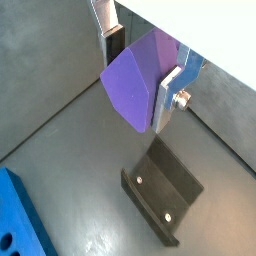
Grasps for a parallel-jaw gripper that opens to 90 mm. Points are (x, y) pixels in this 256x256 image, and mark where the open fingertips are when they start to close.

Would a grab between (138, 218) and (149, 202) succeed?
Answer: Yes

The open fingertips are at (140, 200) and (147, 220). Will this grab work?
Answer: No

